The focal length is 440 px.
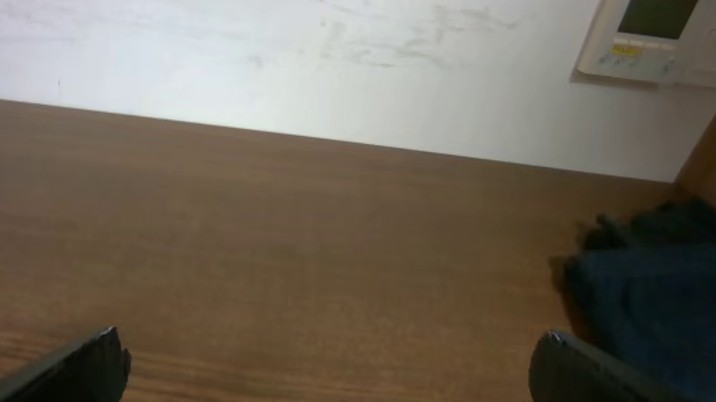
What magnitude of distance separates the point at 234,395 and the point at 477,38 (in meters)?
0.494

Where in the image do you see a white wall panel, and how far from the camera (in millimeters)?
(305, 48), 558 millimeters

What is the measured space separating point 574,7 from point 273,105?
39.6cm

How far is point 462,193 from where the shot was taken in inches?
21.53

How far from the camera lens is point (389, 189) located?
52.6cm

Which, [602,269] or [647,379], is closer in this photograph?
[647,379]

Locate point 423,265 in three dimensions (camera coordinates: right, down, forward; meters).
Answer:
(0.059, 0.059, 0.412)

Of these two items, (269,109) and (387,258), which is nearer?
(387,258)

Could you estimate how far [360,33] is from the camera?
55.2cm

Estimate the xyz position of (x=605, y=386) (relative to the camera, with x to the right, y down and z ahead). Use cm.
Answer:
(4.0, 3.0, 7.5)

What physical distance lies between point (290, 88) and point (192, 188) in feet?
0.674

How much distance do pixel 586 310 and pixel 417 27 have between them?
0.370 metres

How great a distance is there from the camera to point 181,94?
581 mm

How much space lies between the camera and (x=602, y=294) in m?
0.383

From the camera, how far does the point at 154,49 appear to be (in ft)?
1.799

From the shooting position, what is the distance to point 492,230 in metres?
0.486

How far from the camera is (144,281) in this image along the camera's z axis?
1.087 feet

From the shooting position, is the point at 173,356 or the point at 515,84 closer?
the point at 173,356
